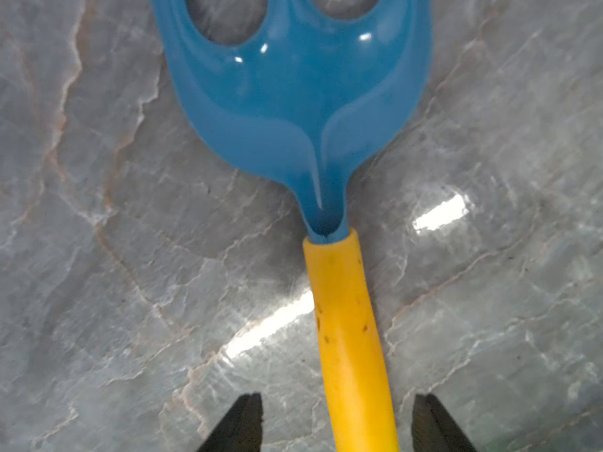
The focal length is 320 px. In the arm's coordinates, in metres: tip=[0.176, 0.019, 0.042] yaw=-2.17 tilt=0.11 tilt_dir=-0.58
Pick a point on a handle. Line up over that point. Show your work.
Handle: at (358, 397)
Where the gripper would land: (336, 383)
Offset right in the image ≈ 0.008 m
Offset up in the image ≈ -0.006 m
Image right, in the arm's axes = (cos(yaw), sin(yaw)) = (cos(-2.17), sin(-2.17)) = (-0.564, -0.826)
Image up, in the arm's axes = (-sin(yaw), cos(yaw)) = (0.826, -0.564)
Move = offset right · image right + offset up · image up = 0.008 · (-0.564, -0.826) + (-0.006) · (0.826, -0.564) = (-0.009, -0.003) m
Target = tip + move = (0.176, 0.019) + (-0.009, -0.003) = (0.167, 0.016) m
Length of the move = √((-0.009)² + (-0.003)²) = 0.009 m
Already lined up (within 0.02 m)? 0.009 < 0.02, so yes
